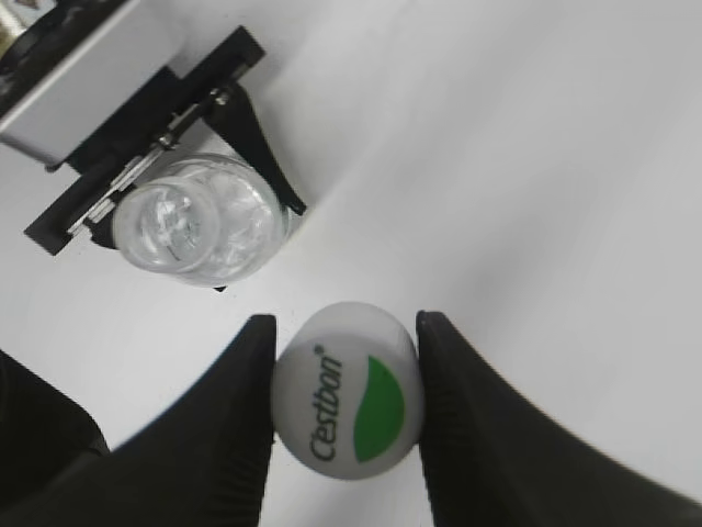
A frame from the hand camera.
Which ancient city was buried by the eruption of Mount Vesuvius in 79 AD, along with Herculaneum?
Pompeii was buried by that eruption.
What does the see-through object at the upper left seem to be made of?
It seems to be made of clear plastic.
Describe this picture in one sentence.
A dark gripper holds a round white piece with a green leaf-like logo over a pale surface, while another black gripper at the upper left holds a clear, rounded container.
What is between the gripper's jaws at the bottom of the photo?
A white Cestbon cap
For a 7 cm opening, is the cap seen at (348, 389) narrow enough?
Yes
